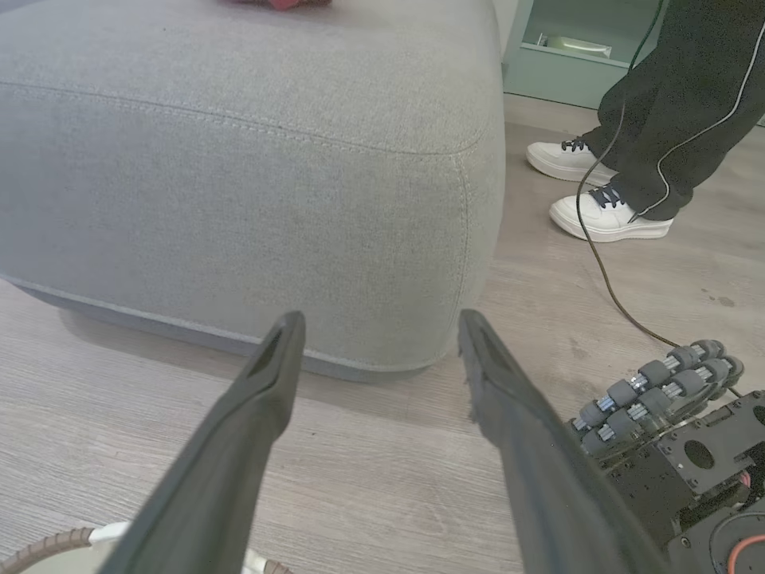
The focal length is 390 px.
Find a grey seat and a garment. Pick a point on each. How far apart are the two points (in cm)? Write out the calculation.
Grey seat: at (209, 164), depth: about 27.6 cm
Garment: at (680, 90), depth: about 64.5 cm
Offset across the image: about 66.3 cm
Depth offset = 64.5 - 27.6 = 36.9 cm
Distance = sqrt(offset across the image^2 + depth offset^2) = sqrt(66.3^2 + 36.9^2) = 75.9 cm
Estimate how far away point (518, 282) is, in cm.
69.3
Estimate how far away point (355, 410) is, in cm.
47.6
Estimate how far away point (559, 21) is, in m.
1.352
